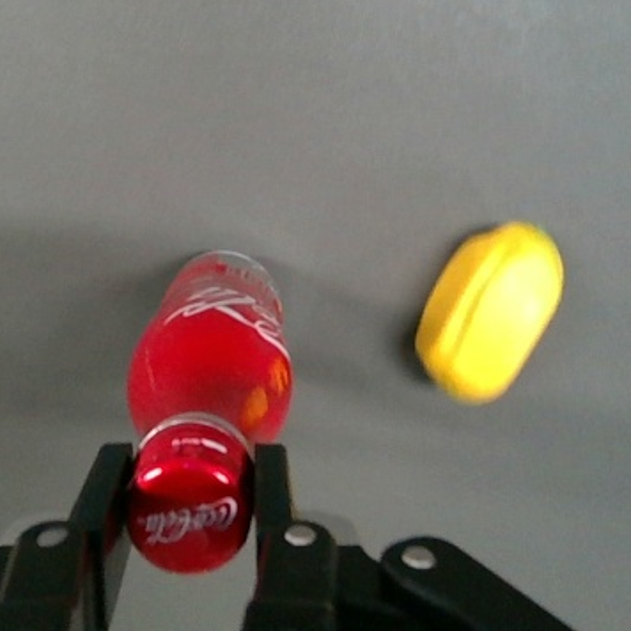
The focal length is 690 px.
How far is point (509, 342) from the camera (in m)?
0.283
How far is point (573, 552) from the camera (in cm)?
35.4
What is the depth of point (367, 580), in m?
0.104
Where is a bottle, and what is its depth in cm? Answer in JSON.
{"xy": [211, 371], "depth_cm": 18.6}
